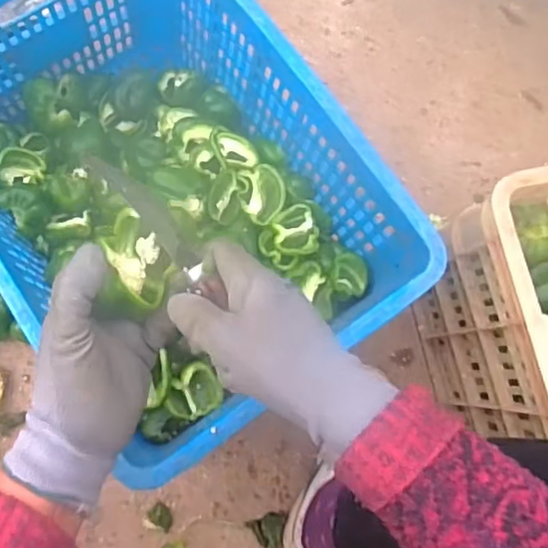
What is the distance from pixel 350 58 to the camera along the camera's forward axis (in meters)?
0.92

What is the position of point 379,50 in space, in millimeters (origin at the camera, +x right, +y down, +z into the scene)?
(161, -346, 926)

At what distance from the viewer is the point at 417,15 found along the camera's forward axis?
94.3 centimetres

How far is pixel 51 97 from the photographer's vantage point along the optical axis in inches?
28.51

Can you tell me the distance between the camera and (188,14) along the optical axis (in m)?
0.72

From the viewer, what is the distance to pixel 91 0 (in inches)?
26.85

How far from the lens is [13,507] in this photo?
0.34 meters

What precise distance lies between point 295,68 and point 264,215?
0.721 ft

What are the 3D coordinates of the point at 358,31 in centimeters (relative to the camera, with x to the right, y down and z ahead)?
(13.0, -37.6, 92.0)

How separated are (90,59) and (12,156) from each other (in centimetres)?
20.0

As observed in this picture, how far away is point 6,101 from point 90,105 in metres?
0.11

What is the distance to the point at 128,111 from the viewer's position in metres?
0.79

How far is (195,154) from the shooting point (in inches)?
29.54

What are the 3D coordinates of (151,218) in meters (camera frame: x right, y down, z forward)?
(-0.158, -0.073, 0.767)

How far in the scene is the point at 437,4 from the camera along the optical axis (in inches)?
37.35
